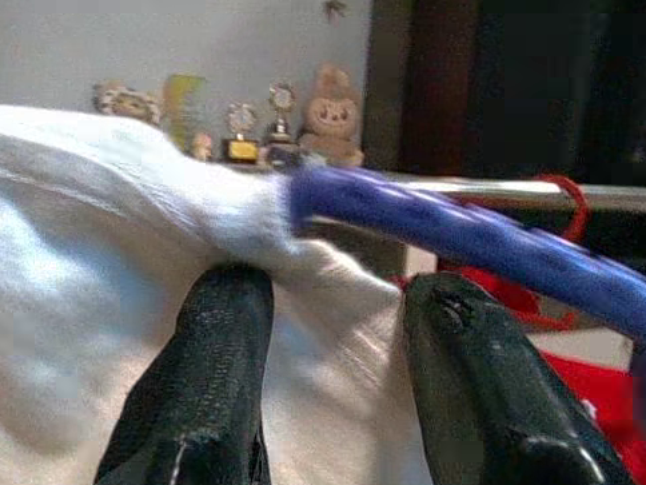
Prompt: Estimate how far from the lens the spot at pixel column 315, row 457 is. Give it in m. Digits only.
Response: 0.107

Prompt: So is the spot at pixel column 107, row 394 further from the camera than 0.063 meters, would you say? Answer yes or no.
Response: Yes.

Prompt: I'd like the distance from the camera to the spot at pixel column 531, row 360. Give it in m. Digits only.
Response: 0.069

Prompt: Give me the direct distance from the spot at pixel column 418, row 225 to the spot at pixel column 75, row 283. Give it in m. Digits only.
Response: 0.060

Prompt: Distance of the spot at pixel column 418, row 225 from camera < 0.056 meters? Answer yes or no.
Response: No.

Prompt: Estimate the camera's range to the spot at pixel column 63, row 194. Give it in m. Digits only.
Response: 0.088

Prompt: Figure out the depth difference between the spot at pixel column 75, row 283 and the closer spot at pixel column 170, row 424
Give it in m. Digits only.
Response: 0.034

